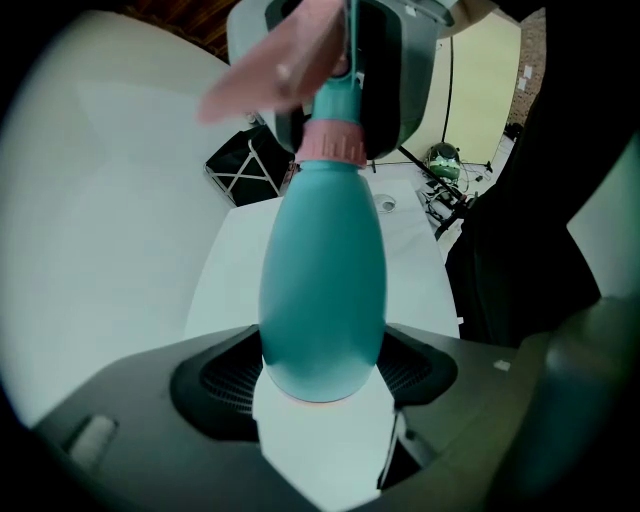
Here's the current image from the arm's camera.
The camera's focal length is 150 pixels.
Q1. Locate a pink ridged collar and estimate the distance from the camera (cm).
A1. x=334, y=144, 5.4 centimetres

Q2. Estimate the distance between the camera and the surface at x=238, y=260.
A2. 36.9 centimetres.

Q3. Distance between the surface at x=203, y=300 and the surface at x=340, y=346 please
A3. 44.1 centimetres.

